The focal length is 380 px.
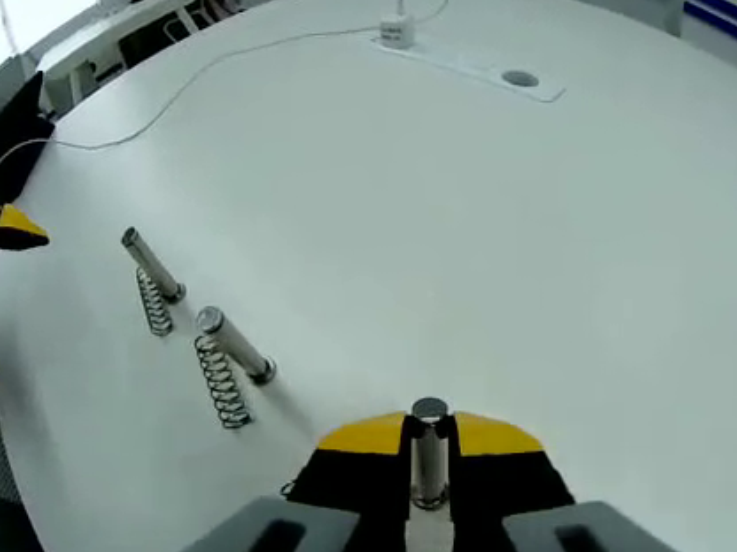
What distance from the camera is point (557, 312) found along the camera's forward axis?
184 millimetres

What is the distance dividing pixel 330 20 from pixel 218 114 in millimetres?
310

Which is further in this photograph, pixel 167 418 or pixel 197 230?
pixel 197 230

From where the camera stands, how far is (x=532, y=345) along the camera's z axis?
6.92 inches

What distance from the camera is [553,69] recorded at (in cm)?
35.2

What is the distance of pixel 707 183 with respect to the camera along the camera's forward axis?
0.734 ft

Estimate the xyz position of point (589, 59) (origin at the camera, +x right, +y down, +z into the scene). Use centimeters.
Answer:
(28.7, -29.0, 37.4)

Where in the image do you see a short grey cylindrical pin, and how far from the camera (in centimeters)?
(426, 421), 11.3 centimeters

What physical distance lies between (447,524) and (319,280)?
0.146m

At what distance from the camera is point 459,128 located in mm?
289

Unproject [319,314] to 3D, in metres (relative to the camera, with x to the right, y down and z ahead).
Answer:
(-0.027, 0.021, 0.204)

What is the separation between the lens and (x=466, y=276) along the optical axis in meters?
0.205

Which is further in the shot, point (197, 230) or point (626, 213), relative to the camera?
point (197, 230)

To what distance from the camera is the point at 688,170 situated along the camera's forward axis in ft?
0.770

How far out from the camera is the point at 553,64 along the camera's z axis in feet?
1.182

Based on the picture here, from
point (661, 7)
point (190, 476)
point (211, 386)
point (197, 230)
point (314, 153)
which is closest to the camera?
point (190, 476)

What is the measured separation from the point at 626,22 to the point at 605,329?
773 mm

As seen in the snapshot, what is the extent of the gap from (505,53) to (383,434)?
0.459 metres
